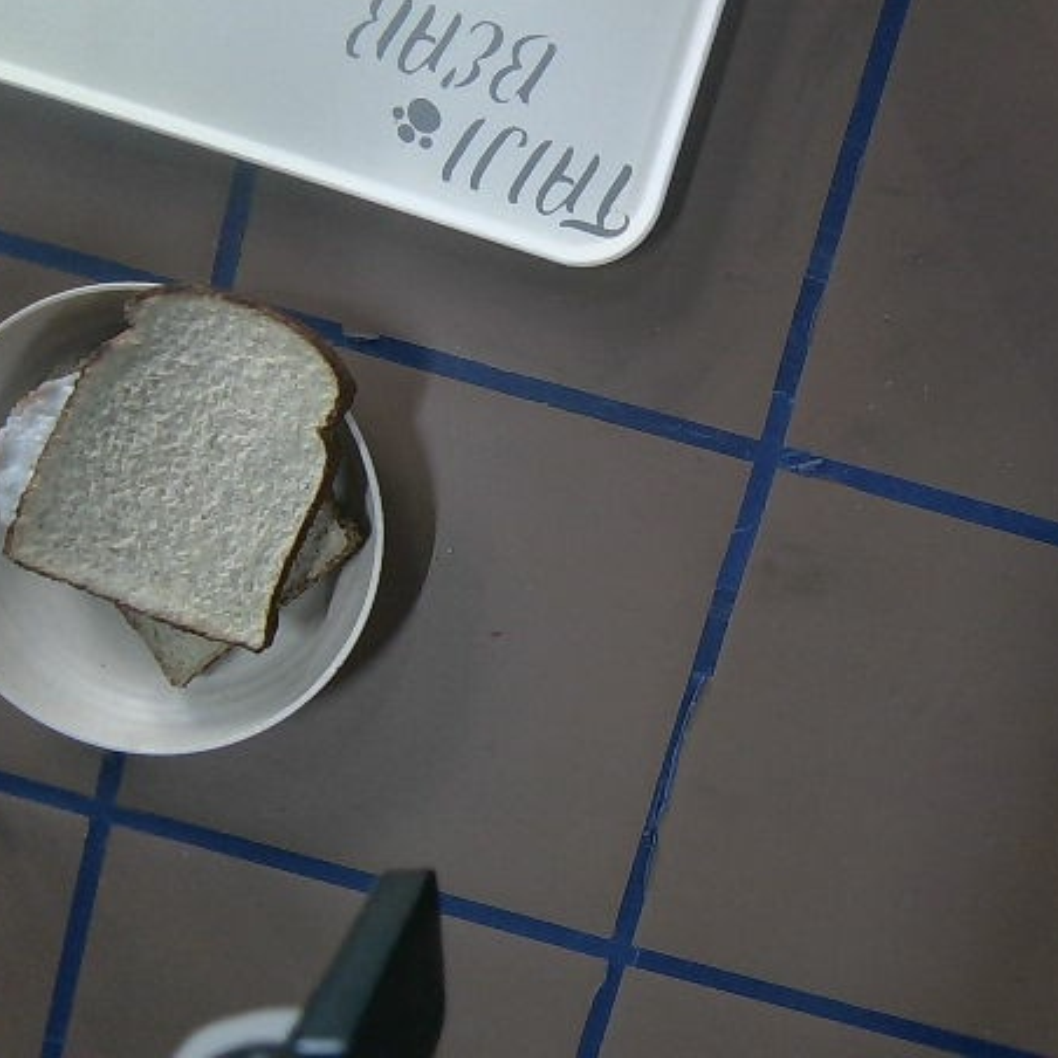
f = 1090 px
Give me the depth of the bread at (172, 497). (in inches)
17.1 in
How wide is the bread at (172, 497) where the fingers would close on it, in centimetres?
10.4 cm
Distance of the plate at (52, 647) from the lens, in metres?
0.479 m
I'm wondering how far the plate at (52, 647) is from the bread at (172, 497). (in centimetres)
10.8 cm
